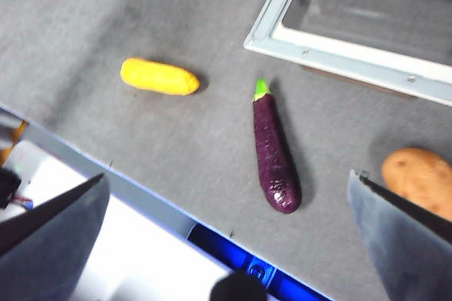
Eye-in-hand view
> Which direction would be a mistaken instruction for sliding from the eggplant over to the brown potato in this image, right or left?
left
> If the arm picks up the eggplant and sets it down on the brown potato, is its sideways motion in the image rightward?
yes
